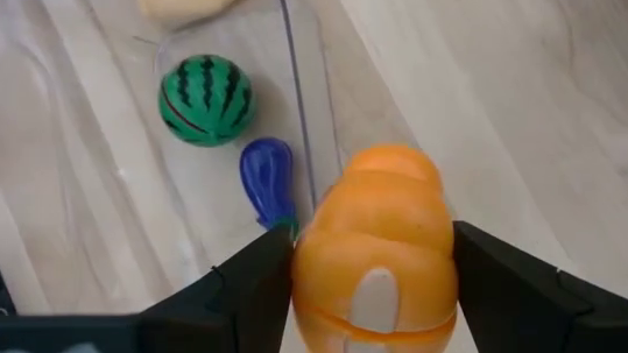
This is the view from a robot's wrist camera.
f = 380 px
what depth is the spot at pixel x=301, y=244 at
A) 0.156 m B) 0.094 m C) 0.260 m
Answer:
B
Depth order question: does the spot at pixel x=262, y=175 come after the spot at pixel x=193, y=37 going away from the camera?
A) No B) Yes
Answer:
A
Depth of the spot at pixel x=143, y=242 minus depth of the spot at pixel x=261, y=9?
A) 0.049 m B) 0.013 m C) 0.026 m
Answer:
A
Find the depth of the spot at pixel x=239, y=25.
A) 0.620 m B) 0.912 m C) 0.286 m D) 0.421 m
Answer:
C
